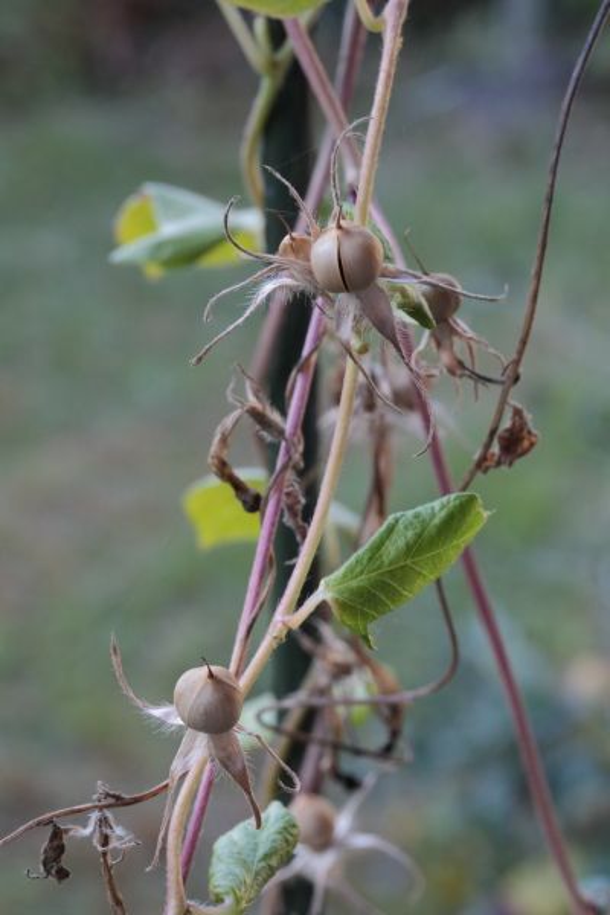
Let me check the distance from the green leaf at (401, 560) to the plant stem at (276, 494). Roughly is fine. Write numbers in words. one inch
